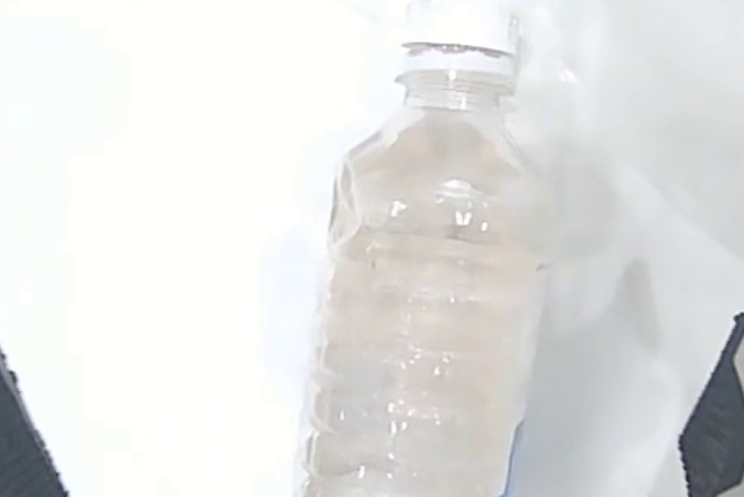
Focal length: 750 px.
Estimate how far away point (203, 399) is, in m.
0.260
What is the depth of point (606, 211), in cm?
23.5
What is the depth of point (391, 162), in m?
0.183
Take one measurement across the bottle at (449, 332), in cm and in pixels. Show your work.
Actual span ≈ 5.7 cm
Endpoints: (321, 314), (534, 344)
Span in pixels = √((534 − 321)² + (344 − 314)²) = 215 px
